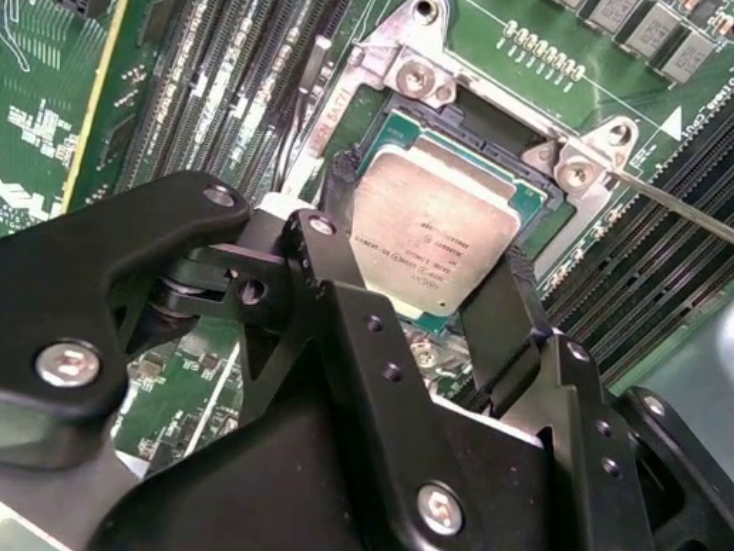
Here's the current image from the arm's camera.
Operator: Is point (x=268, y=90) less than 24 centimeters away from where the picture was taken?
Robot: yes
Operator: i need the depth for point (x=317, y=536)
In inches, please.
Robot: Approximately 2.4 inches.
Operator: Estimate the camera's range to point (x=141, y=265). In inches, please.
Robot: Somewhere near 3.3 inches.
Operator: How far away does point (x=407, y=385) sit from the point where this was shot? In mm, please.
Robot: 79 millimeters.
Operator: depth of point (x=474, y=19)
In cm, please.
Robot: Depth: 12.4 centimeters.
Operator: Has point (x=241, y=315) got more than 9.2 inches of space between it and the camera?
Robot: no
